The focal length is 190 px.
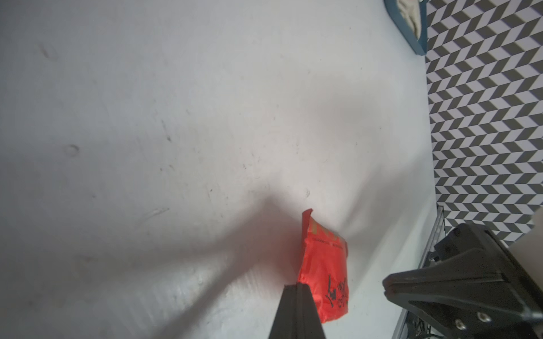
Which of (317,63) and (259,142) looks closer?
(259,142)

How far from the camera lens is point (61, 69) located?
71 mm

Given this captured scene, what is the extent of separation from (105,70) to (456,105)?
0.683 m

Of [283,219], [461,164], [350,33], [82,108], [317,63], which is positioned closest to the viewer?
[82,108]

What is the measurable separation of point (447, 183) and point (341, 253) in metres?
0.590

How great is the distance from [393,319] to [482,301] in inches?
7.19

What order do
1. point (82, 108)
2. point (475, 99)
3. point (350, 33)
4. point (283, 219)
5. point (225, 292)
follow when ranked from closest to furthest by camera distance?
point (82, 108)
point (225, 292)
point (283, 219)
point (350, 33)
point (475, 99)

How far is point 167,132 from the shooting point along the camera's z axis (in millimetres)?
89

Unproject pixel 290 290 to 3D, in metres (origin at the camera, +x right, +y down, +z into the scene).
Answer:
(0.009, 0.051, 0.083)

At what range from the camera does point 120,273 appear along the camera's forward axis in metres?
0.076

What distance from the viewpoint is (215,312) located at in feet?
0.320

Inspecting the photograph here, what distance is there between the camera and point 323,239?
0.130 meters

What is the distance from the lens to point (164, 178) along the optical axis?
0.285ft

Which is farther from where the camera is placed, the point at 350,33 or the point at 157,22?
the point at 350,33

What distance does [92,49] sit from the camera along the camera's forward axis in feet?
0.251

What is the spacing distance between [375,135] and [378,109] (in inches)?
1.45

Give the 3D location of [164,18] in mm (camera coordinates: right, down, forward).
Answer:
(-46, -61, 92)

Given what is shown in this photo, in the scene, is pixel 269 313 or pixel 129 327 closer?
pixel 129 327

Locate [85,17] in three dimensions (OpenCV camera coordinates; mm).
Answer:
(-64, -49, 76)

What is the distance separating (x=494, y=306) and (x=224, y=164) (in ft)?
0.627

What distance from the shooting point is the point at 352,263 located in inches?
7.32

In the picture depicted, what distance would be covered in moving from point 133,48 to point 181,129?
32 millimetres

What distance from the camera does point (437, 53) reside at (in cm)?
48.0
